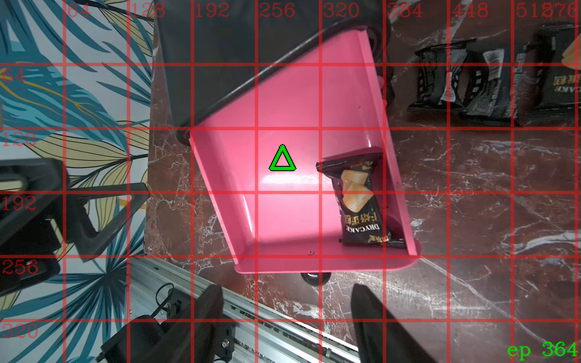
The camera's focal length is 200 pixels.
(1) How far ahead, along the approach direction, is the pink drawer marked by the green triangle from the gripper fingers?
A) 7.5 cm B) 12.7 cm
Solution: B)
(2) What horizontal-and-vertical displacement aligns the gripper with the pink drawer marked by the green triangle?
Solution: Left 0.4 cm, up 1.5 cm.
